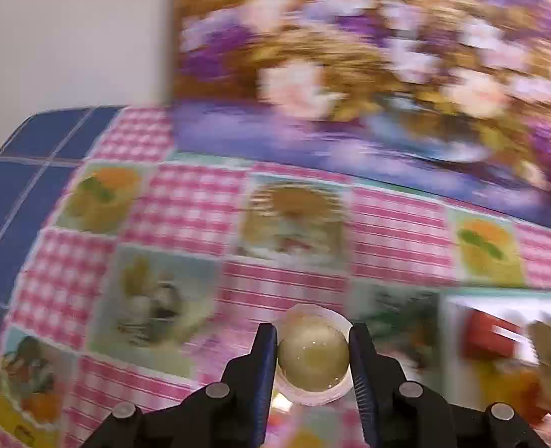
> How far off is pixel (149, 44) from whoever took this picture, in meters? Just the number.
0.391
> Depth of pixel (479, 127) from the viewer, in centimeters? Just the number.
29.4
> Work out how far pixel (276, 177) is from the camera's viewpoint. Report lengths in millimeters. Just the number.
366
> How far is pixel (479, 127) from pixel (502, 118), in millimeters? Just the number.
35
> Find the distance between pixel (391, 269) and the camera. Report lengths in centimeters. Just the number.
29.4
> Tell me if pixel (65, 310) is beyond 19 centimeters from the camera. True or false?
True
